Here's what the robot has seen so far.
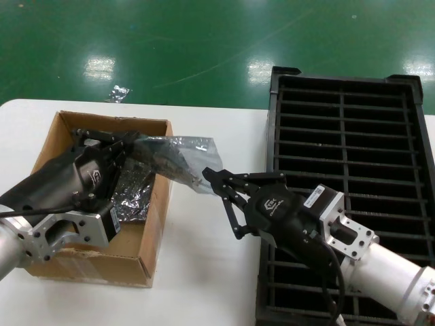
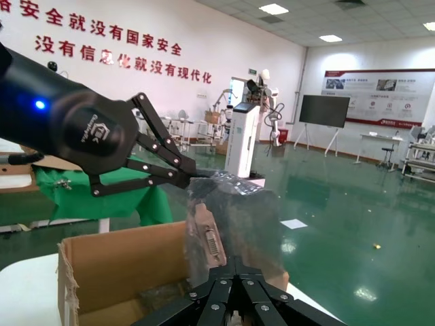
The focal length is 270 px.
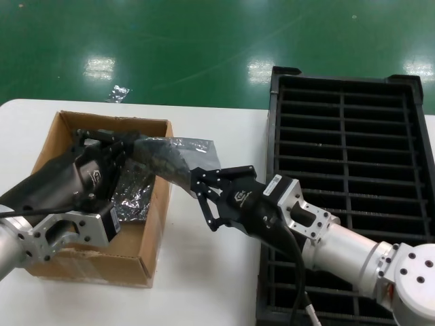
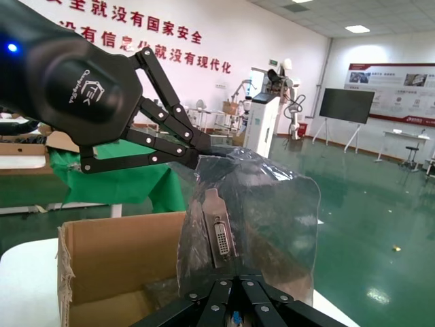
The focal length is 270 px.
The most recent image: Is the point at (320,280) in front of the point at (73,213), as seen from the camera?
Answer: Yes.
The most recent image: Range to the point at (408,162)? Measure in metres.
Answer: 5.89 m.
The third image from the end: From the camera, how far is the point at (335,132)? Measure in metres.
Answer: 6.88 m.
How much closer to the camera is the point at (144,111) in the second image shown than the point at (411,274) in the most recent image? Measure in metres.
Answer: 1.76 m.
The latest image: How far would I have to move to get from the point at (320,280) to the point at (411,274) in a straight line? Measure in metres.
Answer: 0.83 m.
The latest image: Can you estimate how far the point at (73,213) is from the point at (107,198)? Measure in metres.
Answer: 1.08 m.
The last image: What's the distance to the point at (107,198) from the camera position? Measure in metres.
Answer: 1.31 m.
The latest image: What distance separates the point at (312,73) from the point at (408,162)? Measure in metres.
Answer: 3.42 m.
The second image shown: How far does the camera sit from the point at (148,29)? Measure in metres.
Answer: 5.66 m.
